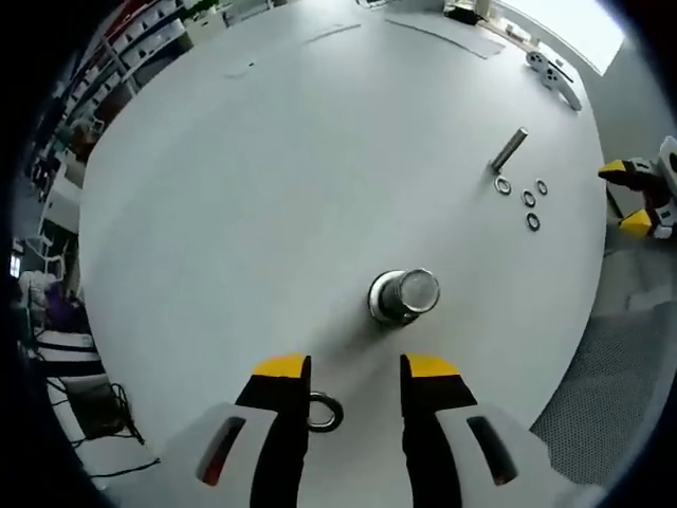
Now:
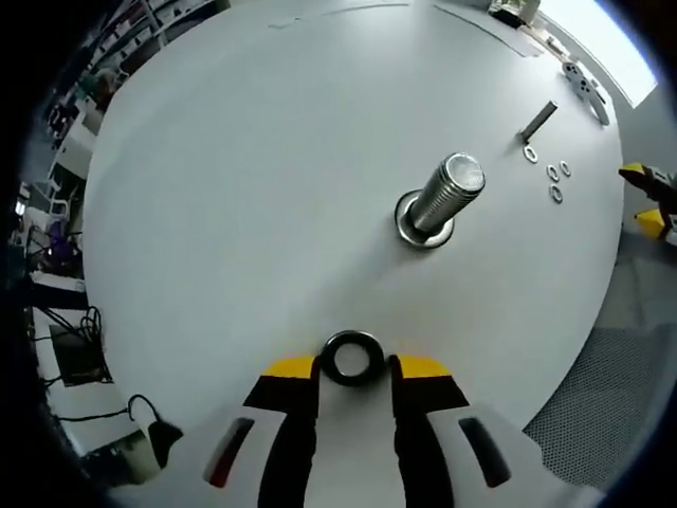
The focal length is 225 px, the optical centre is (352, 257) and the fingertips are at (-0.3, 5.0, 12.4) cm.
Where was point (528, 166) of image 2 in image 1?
[501, 199]
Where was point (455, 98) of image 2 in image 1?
[419, 141]
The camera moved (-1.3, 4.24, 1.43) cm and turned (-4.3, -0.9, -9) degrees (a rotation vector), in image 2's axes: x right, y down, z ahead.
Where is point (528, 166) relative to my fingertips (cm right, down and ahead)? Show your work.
Match in image 1: (501, 199)
Lens distortion: too large to triangulate
Depth by eye ≈ 14.8 cm
Right of the camera ≈ 16.5 cm
Down from the camera ≈ -8.5 cm
From the fingertips = (right, down, depth) − fingertips = (16.5, -8.5, 14.8) − (-0.3, 5.0, 12.4) = (16.8, -13.5, 2.4) cm
Between the fingers? no
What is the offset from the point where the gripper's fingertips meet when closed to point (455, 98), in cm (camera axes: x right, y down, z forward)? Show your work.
Match in image 1: (419, 141)
Lens distortion: too large to triangulate
Depth by eye ≈ 16.0 cm
Right of the camera ≈ 10.0 cm
Down from the camera ≈ -15.4 cm
From the fingertips = (right, down, depth) − fingertips = (10.0, -15.4, 16.0) − (-0.3, 5.0, 12.4) = (10.3, -20.4, 3.6) cm
Between the fingers? no
